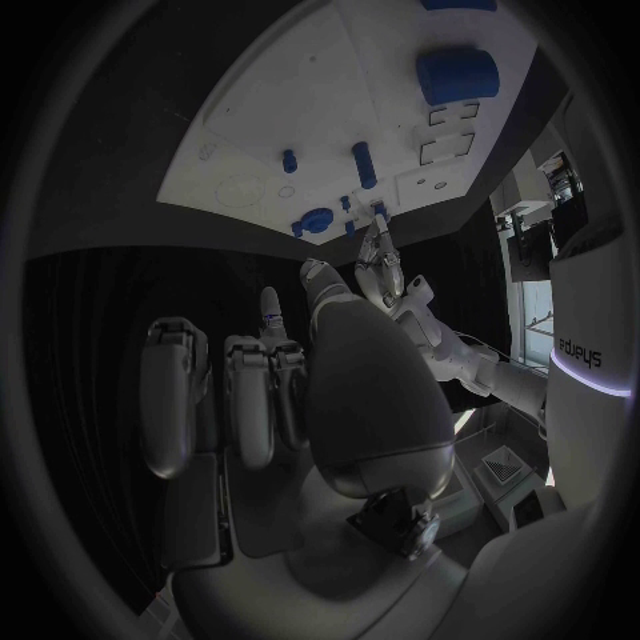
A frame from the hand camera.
Compute the depth of the point at <402, 238> in camera coordinates. I need it in centimeters.

57 cm

Please tell me the depth of the point at <323, 170> as seen from the camera. I need it in centimeters.

17 cm

Not the pixel distance, the real one: how far is the point at <204, 219> from the point at <292, 186>, in centimeters?

14 cm

Measure the straight-line distance from the point at <368, 222> to the point at <247, 156>. I need it in centimeters.

32 cm

Tell me: the point at <247, 156> or the point at <368, 222>, which is nearer the camera?

The point at <247, 156>

Depth estimate for the point at <292, 186>, please. I need it in centimeters.

21 cm

Give me the range from the camera to the point at <380, 184>. I need it in centimeters.

23 cm

